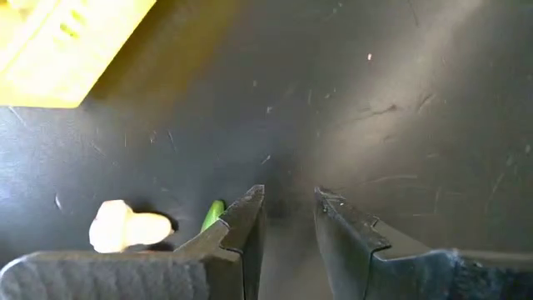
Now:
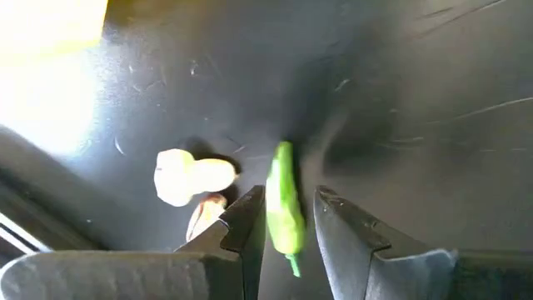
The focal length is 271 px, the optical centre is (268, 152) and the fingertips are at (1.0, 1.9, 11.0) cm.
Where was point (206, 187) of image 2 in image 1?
[141, 240]
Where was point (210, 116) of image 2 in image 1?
[159, 176]
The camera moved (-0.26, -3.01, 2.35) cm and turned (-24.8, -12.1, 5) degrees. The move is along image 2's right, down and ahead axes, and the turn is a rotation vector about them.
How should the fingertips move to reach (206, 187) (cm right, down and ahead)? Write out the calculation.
Match in image 1: (141, 240)
Lens distortion: small
Corrected for the turn = (141, 240) rotated by (24.8, 12.1, -5) degrees = (212, 125)
Parallax in y = 125 - 187 = -62 px
Pixels from centre = 125 - 152 = -27 px
Depth = (focal length * move down - pixels from centre * move ahead) / parallax = (271 * (-3.01) - (-27) * 2.35) / (-62) = (-815.71 - (-63.45)) / (-62) = -752.26 / (-62) = 12.1 cm
Right of the camera = (x - centre x) * depth / focal length = (206 - 268) * 12.1 / 271 = -2.8 cm
Down from the camera = (y - centre y) * depth / focal length = (187 - 152) * 12.1 / 271 = 1.6 cm
Offset = (right, down, depth) - fingertips = (-2.8, 1.6, 12.1) - (1.0, 1.9, 11.0) = (-3.8, -0.3, 1.1) cm
Between the fingers? maybe
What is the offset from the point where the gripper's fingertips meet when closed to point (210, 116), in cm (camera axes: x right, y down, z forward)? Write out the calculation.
Match in image 1: (159, 176)
Lens distortion: small
Corrected for the turn = (159, 176) rotated by (24.8, 12.1, -5) degrees = (215, 64)
Parallax in y = 64 - 116 = -52 px
Pixels from centre = 64 - 152 = -88 px
Depth = (focal length * move down - pixels from centre * move ahead) / parallax = (271 * (-3.01) - (-88) * 2.35) / (-52) = (-815.71 - (-206.8)) / (-52) = -608.91 / (-52) = 11.7 cm
Right of the camera = (x - centre x) * depth / focal length = (210 - 268) * 11.7 / 271 = -2.5 cm
Down from the camera = (y - centre y) * depth / focal length = (116 - 152) * 11.7 / 271 = -1.6 cm
Offset = (right, down, depth) - fingertips = (-2.5, -1.6, 11.7) - (1.0, 1.9, 11.0) = (-3.5, -3.5, 0.7) cm
Between the fingers? no
